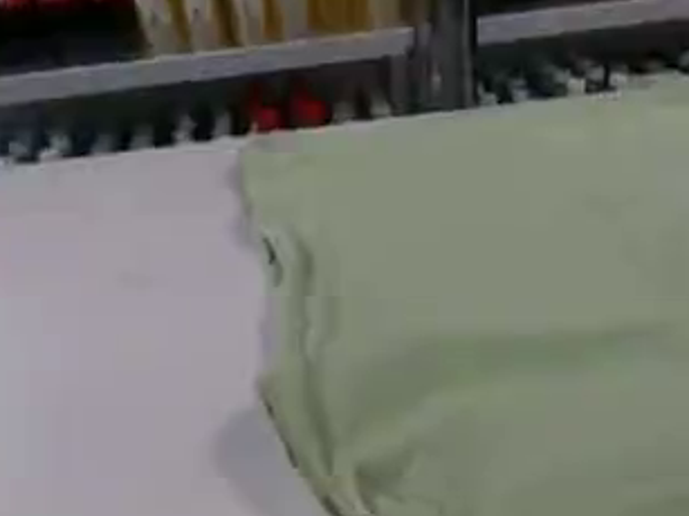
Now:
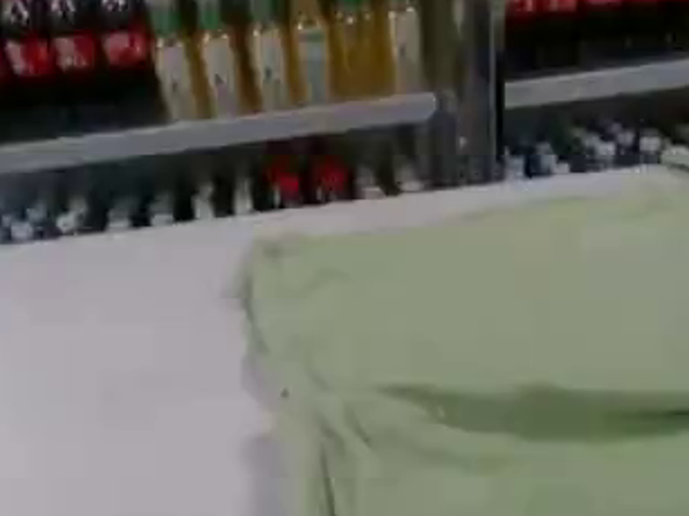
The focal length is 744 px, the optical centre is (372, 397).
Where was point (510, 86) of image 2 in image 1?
[483, 20]
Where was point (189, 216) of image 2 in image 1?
[172, 144]
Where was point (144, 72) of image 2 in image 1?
[123, 4]
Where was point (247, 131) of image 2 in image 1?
[226, 65]
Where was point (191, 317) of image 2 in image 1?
[186, 225]
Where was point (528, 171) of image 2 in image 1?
[501, 101]
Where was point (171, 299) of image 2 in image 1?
[167, 210]
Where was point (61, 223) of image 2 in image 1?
[44, 156]
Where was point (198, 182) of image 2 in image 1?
[177, 118]
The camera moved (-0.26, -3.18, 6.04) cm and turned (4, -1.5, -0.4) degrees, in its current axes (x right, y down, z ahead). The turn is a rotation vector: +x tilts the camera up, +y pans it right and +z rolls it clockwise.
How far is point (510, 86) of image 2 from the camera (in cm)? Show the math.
Match in image 1: (483, 20)
Lens distortion: small
Without the rotation = (483, 20) rotated by (-4, 1.5, 0.4) degrees = (502, 83)
Disparity in x = 502 - 510 = -8 px, too small to triangulate
Depth ~ 120.1 cm
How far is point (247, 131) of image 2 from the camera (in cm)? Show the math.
Match in image 1: (226, 65)
Lens distortion: small
Without the rotation = (226, 65) rotated by (-4, 1.5, 0.4) degrees = (252, 126)
Disparity in x = 252 - 247 = 5 px, too small to triangulate
Depth ~ 117.6 cm
